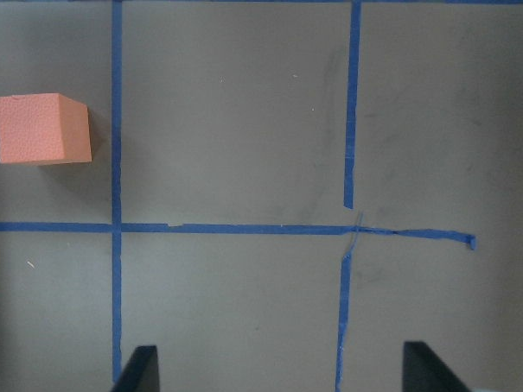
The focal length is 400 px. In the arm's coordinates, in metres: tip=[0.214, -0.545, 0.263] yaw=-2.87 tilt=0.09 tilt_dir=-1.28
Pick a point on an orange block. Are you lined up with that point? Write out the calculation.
Orange block: at (41, 127)
Going straight down, the gripper lands at: (262, 258)
Error right in the picture ≈ -0.195 m
Error up in the picture ≈ 0.132 m
Picture right, in the arm's axes = (cos(yaw), sin(yaw)) = (cos(-2.87), sin(-2.87)) = (-0.963, -0.268)
Picture up, in the arm's axes = (-sin(yaw), cos(yaw)) = (0.268, -0.963)
Move = error right × picture right + error up × picture up = -0.195 × (-0.963, -0.268) + 0.132 × (0.268, -0.963) = (0.223, -0.075) m
New position = tip + move = (0.214, -0.545) + (0.223, -0.075) = (0.437, -0.620) m
Distance to move = √(0.223² + (-0.075)²) = 0.235 m
Lined up (within 0.02 m)? 0.235 ≥ 0.02, so no
